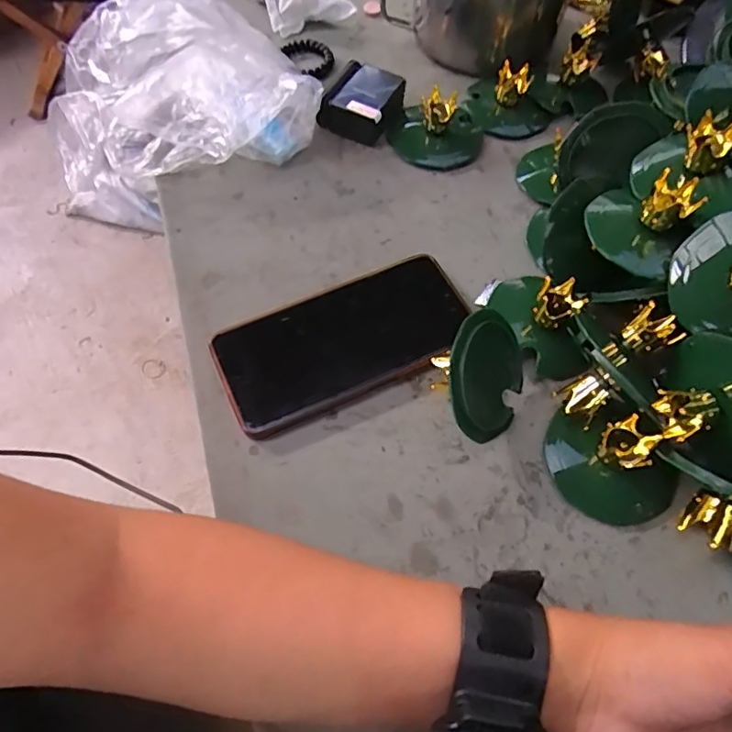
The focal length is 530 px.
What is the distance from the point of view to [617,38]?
1.630 ft

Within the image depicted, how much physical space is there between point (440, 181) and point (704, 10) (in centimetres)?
26.7

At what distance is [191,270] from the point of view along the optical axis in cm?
38.2

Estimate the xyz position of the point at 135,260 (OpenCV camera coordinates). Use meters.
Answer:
(-0.541, -0.246, 1.241)

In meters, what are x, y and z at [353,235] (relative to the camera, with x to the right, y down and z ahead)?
(-0.009, -0.097, 0.394)

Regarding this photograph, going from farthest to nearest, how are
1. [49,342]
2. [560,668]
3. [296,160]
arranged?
[49,342] → [296,160] → [560,668]

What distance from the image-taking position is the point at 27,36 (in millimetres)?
1500

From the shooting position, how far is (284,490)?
1.000ft

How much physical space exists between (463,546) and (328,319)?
164mm

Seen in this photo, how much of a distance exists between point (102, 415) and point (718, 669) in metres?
1.082

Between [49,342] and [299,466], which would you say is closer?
[299,466]

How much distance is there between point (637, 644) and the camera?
0.696 feet

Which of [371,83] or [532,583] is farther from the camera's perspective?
[371,83]

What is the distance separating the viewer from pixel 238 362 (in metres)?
0.336

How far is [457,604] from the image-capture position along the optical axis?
235mm

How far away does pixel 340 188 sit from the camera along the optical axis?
1.369 feet

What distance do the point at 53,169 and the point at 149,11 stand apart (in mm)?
1275

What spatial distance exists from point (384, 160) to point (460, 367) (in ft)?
0.738

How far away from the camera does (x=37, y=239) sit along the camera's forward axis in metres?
1.278

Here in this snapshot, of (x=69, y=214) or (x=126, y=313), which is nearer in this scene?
(x=126, y=313)

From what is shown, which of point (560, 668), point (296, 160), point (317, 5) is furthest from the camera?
point (317, 5)

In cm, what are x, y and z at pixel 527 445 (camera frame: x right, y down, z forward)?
(9.9, 4.9, 32.3)

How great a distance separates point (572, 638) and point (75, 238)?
1.388 metres
